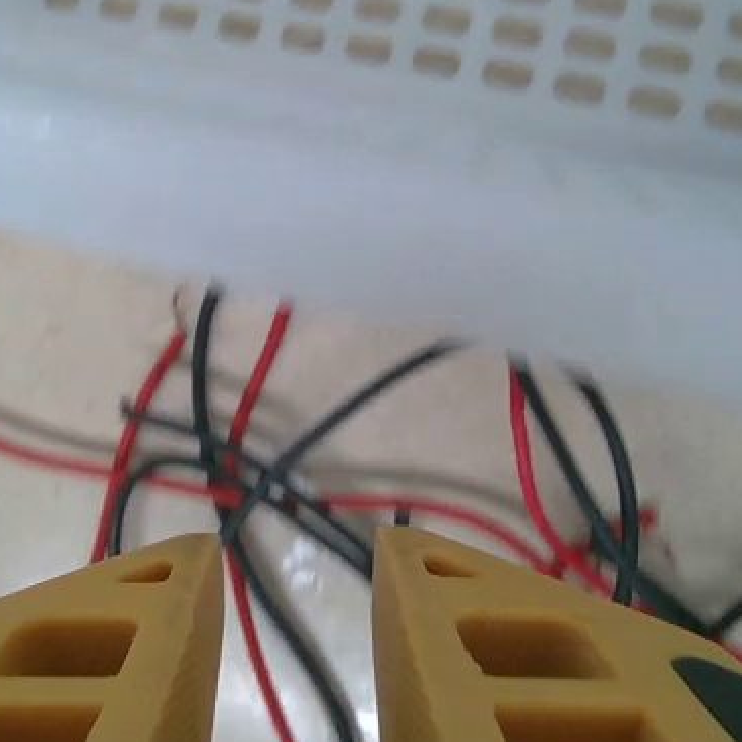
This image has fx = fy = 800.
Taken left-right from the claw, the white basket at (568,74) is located 2.3 in right.
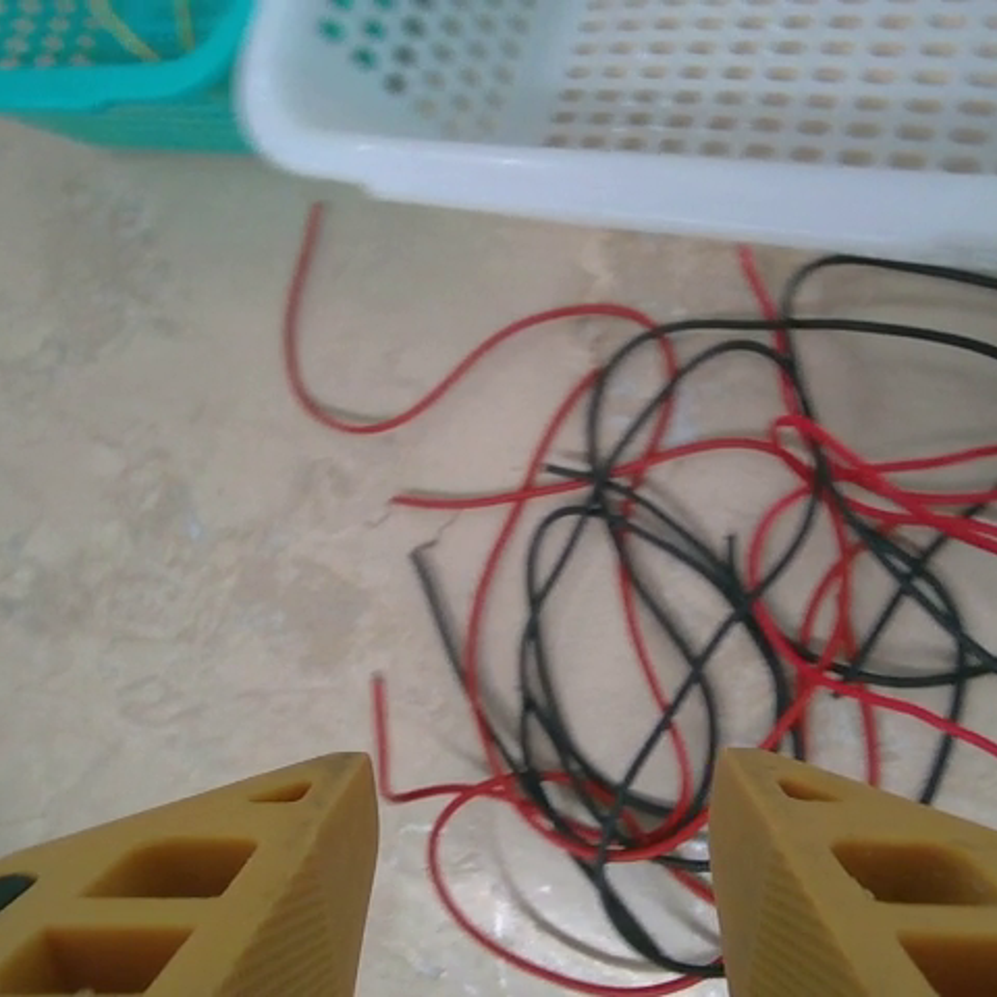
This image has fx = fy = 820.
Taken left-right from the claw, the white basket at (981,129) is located 5.2 in right.
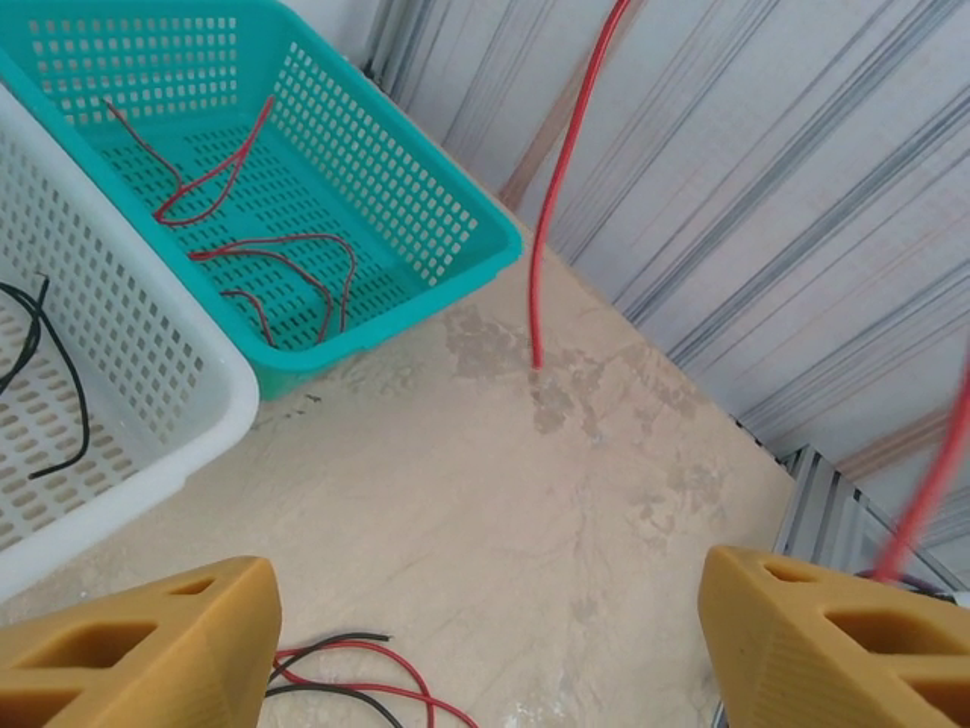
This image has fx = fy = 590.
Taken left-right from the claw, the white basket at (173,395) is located 6.9 in left.
